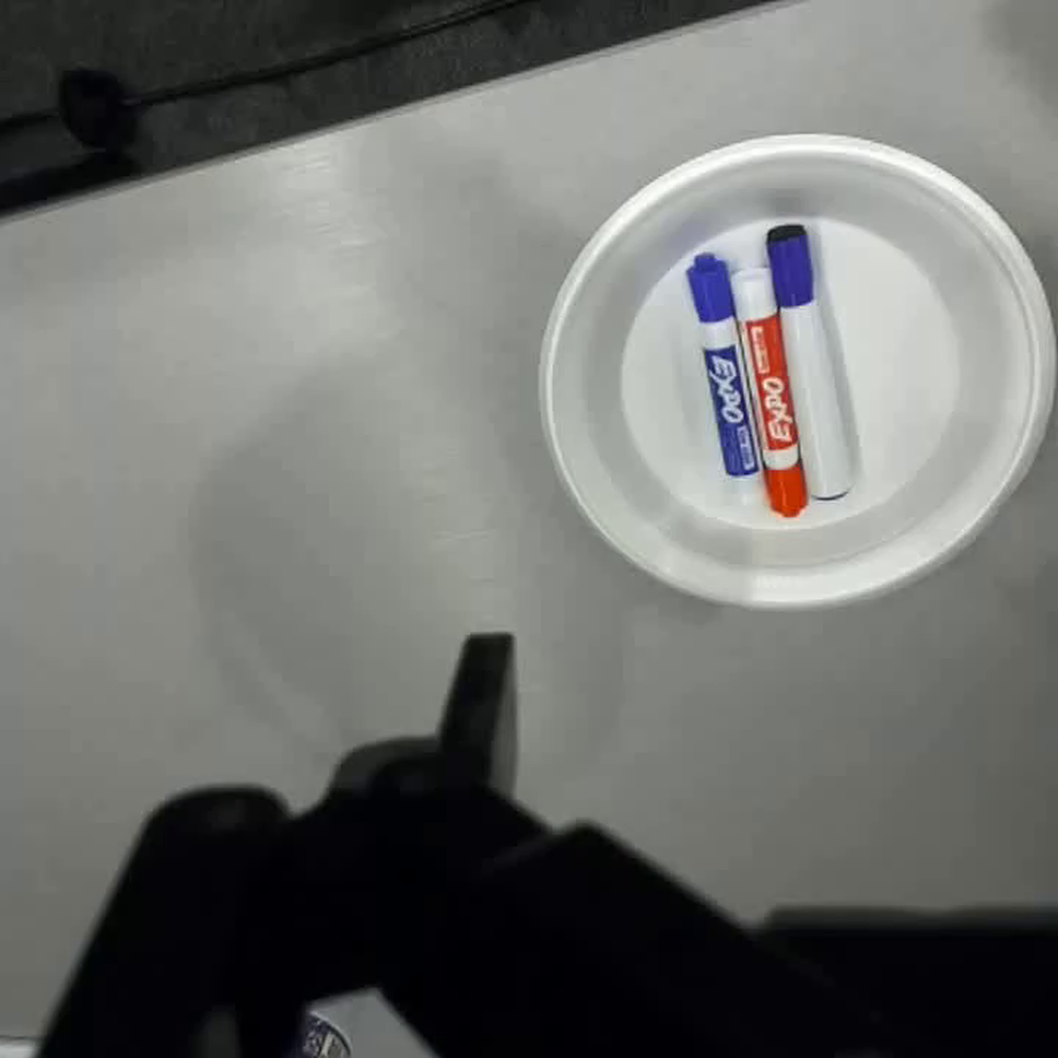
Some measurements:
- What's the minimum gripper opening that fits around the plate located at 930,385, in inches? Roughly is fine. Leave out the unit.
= 9
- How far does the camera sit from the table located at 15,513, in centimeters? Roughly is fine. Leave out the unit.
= 57
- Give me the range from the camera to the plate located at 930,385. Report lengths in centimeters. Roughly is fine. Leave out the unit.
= 49
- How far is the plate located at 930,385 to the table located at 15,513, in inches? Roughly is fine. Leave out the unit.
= 19
